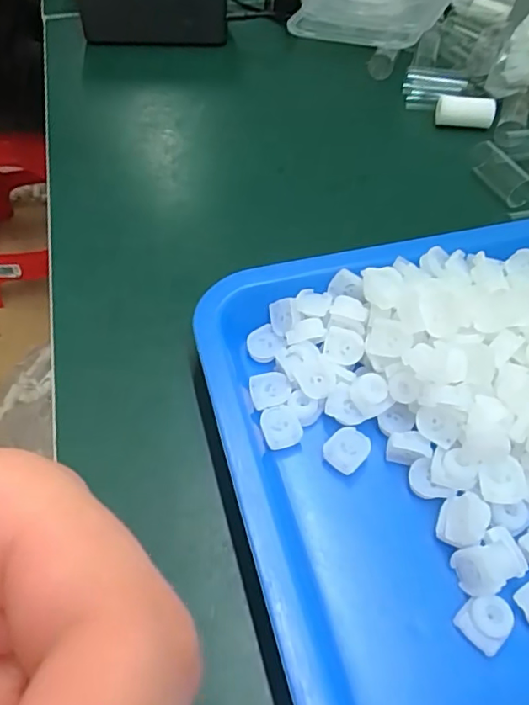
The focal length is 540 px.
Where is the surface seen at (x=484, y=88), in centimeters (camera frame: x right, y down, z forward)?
(17.5, -21.0, 43.1)

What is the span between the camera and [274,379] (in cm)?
25.4

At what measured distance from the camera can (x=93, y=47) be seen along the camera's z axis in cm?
50.6

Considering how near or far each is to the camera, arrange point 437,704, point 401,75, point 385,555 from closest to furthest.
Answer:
point 437,704, point 385,555, point 401,75

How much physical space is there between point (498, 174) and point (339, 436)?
0.885ft

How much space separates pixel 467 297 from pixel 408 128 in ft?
0.926

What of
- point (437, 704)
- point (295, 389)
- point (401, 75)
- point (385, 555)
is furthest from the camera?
point (401, 75)

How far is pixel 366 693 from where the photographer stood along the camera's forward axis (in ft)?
0.604

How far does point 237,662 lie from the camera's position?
0.624 feet

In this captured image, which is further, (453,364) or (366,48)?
(366,48)

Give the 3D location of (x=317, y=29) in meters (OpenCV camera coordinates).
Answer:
(0.049, -0.295, 0.496)

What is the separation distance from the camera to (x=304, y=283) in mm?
276

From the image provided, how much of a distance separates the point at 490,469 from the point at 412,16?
0.444 m

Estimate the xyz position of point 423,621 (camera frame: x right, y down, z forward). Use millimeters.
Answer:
(58, 98, 198)

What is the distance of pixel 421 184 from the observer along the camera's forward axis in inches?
19.68

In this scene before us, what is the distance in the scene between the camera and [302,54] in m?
0.498

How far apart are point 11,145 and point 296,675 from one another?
1.108 metres

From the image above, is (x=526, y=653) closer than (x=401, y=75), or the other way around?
(x=526, y=653)

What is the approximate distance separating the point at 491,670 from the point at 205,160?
458 mm

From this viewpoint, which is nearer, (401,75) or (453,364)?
(453,364)

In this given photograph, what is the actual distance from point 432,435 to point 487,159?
9.95 inches

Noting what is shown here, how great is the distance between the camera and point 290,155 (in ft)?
1.672

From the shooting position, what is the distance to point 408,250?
29.2 cm
